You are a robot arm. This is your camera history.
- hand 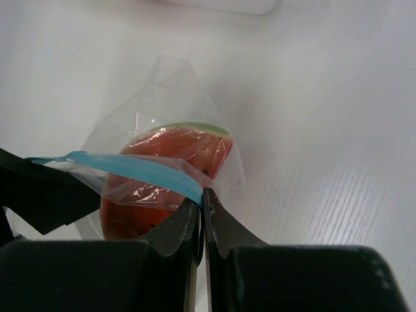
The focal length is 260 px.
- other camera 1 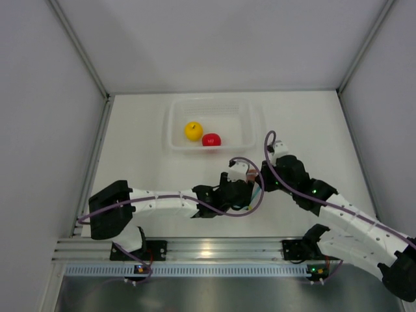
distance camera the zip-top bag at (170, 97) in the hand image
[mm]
Approx. 293 mm

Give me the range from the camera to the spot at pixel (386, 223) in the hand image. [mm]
Approx. 227 mm

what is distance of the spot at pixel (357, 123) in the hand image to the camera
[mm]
Approx. 238 mm

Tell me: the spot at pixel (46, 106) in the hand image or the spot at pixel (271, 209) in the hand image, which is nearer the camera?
The spot at pixel (271, 209) in the hand image

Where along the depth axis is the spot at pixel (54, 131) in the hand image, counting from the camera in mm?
Approx. 343 mm

